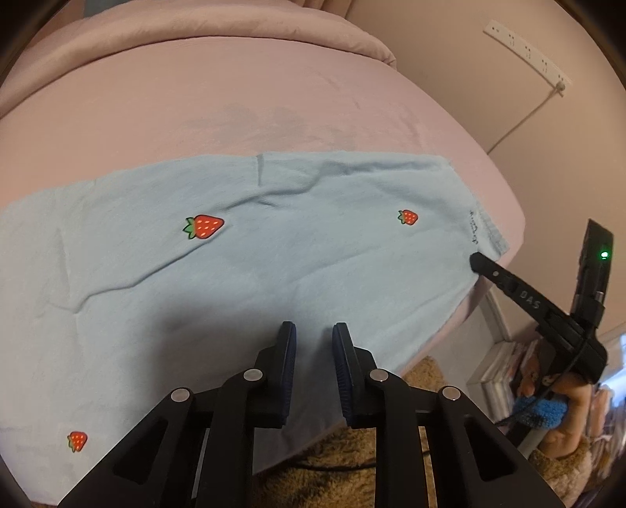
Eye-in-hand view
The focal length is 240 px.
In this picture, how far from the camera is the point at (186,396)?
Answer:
roughly 6.2 centimeters
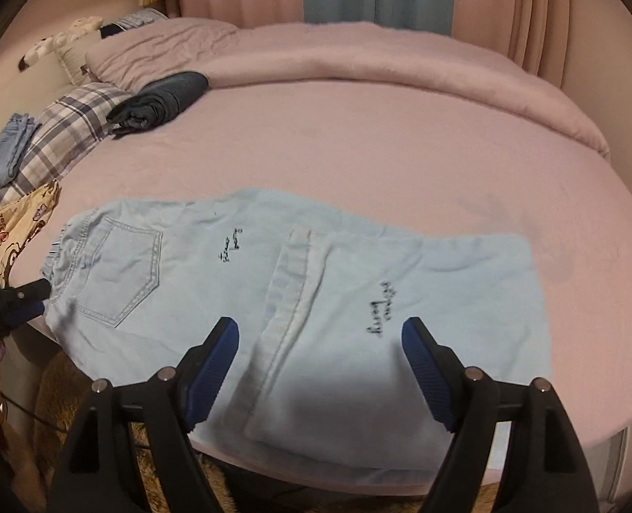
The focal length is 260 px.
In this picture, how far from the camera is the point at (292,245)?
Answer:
roughly 19.8 centimeters
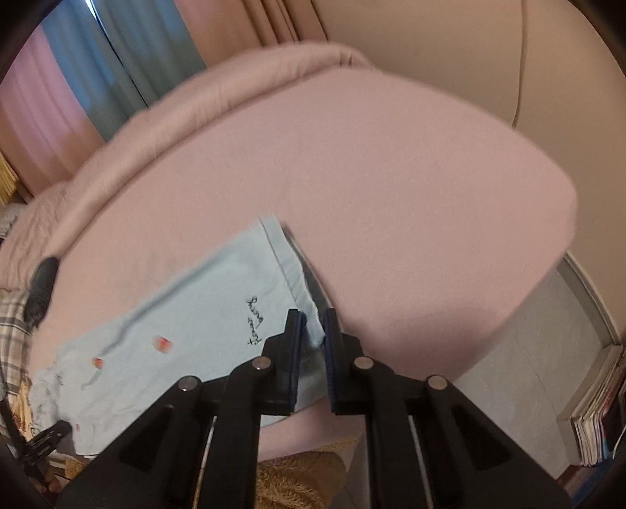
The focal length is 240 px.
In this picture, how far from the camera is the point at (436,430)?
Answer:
roughly 4.8 centimeters
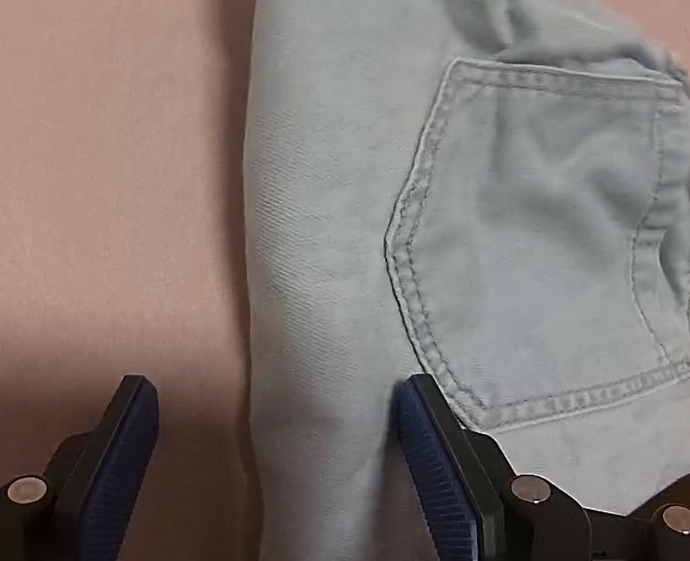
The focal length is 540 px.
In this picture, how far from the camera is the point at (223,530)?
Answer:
roughly 11.4 centimeters
